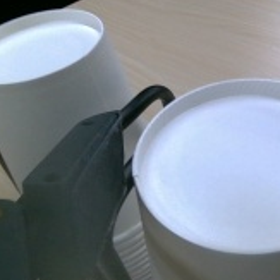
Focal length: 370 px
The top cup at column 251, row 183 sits 81 millimeters from the camera.
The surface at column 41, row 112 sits 138 millimeters from the camera.
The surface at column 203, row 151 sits 91 millimeters from the camera.
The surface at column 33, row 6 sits 927 millimeters from the camera.
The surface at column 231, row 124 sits 95 millimeters from the camera.
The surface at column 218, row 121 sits 98 millimeters from the camera.
